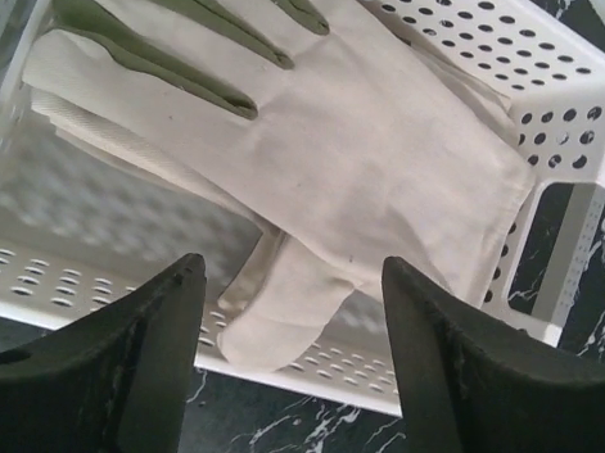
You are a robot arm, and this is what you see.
d(the basket at (563, 135), the spot at pixel (355, 158)) (cm): 13.6
the basket at (563, 135)/the spot at pixel (39, 23) farther from lens: basket at (563, 135)
d(the spot at pixel (296, 236), the spot at pixel (316, 82)) (cm): 7.6
the spot at pixel (559, 375) camera depth (cm): 6.2
camera range to the spot at pixel (402, 63) (cm): 26.2
the spot at pixel (355, 158) camera depth (cm): 25.2
distance camera to the spot at pixel (316, 82) (cm): 24.0
